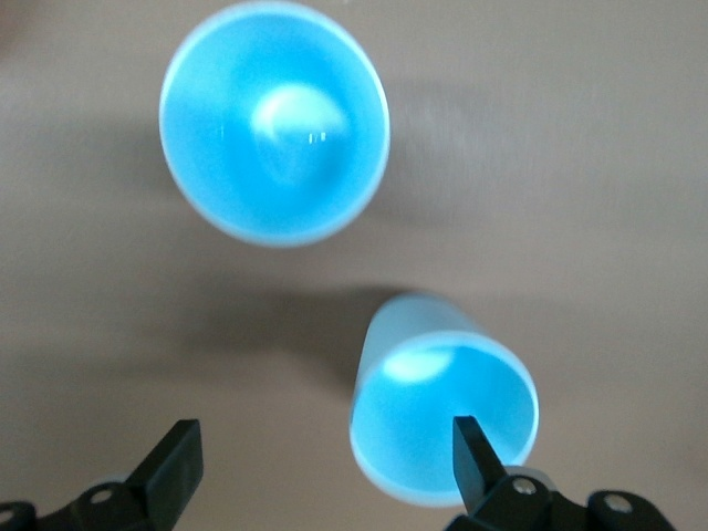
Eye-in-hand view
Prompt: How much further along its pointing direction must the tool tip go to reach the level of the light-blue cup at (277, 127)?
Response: 79 millimeters

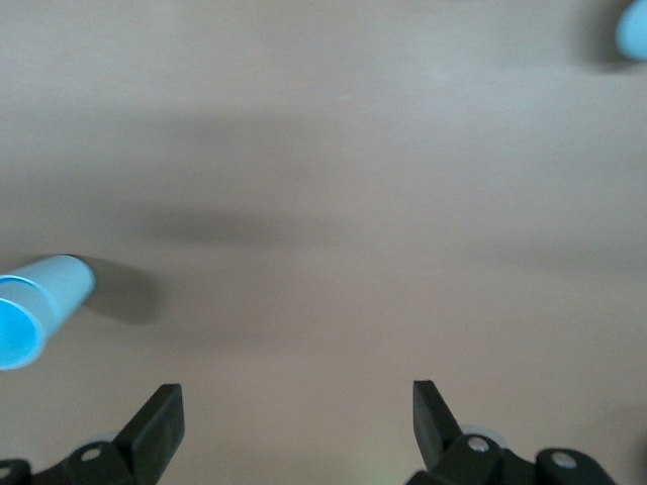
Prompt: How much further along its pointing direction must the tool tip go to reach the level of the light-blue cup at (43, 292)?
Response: 223 millimeters

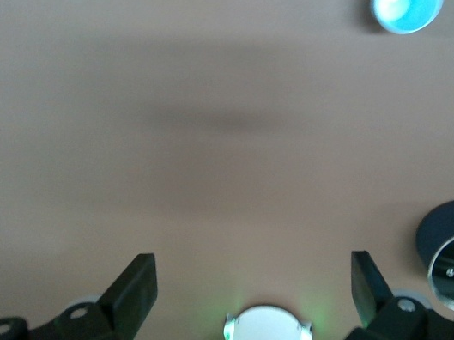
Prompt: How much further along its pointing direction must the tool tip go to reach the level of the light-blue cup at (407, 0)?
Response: 326 millimeters

